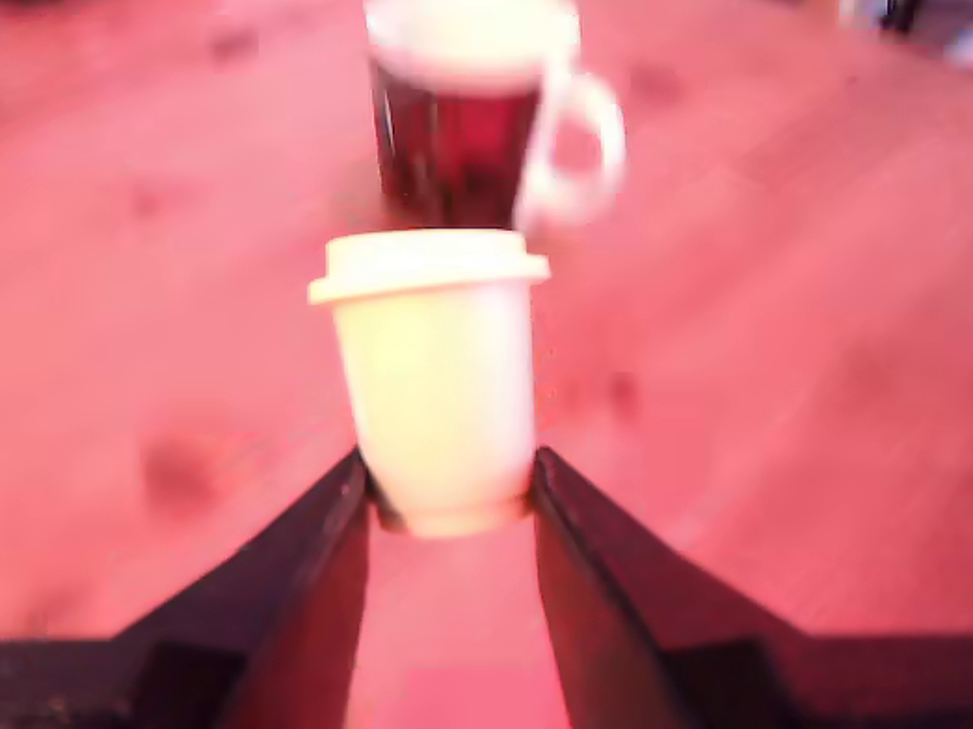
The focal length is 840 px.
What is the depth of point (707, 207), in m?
0.362
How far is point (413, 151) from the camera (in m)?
0.310
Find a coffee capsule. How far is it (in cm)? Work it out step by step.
Location: (436, 376)
Endpoints: (428, 229), (428, 536)
Apparent size = 536 − 229 = 307 px
Actual size ≈ 4.1 cm
Depth = focal length × actual size / apparent size = 840 × 4.1 / 307 = 11.2 cm
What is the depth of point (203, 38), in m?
0.462
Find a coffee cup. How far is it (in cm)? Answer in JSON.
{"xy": [475, 97], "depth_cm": 28.6}
